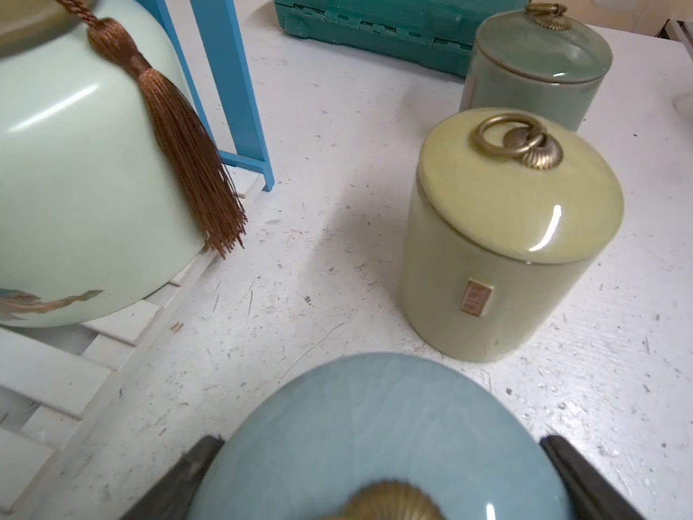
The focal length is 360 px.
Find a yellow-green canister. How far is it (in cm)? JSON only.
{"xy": [519, 203], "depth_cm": 12.3}
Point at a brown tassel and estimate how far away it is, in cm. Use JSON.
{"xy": [184, 139], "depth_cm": 14.6}
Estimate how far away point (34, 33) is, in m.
0.109
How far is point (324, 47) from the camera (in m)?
0.373
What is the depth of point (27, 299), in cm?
14.3
